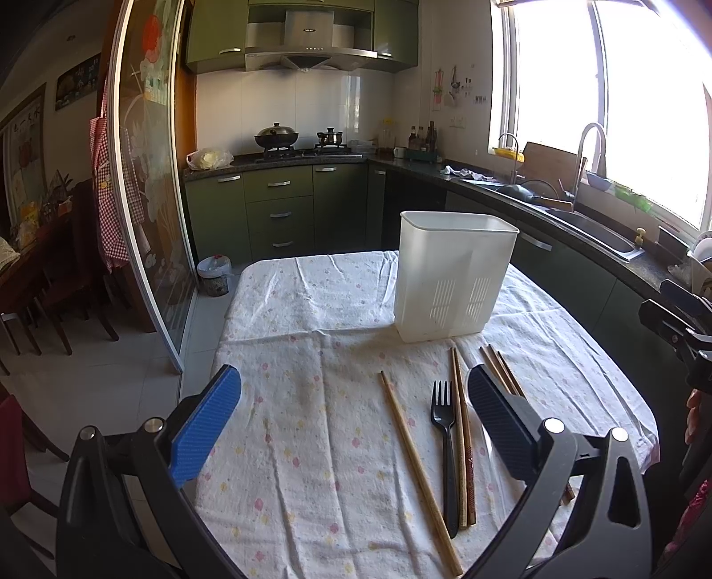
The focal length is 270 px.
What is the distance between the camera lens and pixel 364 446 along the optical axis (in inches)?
9.00

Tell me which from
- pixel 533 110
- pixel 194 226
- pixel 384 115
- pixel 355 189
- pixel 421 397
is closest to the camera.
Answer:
pixel 421 397

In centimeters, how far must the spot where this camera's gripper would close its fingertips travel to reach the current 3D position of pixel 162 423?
9.0

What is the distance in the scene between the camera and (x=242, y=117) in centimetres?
175.0

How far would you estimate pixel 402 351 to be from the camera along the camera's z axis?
1.108 ft

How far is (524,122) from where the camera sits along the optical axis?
1.183 meters

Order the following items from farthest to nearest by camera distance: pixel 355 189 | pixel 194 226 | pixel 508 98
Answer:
1. pixel 355 189
2. pixel 194 226
3. pixel 508 98

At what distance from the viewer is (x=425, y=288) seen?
303mm

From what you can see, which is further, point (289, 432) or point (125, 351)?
point (125, 351)

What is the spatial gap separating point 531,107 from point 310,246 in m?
1.826

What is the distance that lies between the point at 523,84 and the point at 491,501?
192.6 centimetres

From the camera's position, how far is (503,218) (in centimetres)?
83.5

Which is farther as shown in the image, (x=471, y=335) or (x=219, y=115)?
(x=219, y=115)

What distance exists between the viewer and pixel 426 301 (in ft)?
1.031

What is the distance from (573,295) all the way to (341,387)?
735 millimetres

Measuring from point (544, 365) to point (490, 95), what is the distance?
1.714m

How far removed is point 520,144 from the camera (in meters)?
1.276

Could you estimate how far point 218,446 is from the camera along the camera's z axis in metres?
0.212

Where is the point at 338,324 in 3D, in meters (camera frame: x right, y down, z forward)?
(-0.021, 0.045, 0.382)

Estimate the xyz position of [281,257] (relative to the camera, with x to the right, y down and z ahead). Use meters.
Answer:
(-0.539, -0.256, 1.978)

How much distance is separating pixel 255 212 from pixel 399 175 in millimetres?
973

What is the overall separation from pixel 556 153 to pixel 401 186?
90.0 centimetres

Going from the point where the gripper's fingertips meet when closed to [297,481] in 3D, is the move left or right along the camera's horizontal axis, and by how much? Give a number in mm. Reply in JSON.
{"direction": "left", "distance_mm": 49}

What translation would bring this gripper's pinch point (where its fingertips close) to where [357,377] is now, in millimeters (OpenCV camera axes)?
(5, 62, 172)

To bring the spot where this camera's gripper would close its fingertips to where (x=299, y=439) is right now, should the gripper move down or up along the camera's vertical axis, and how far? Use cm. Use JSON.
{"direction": "down", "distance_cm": 10.6}

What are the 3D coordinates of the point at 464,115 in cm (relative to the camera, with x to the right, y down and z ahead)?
(76.0, -120.6, 147.7)

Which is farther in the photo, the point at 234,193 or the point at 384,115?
the point at 384,115
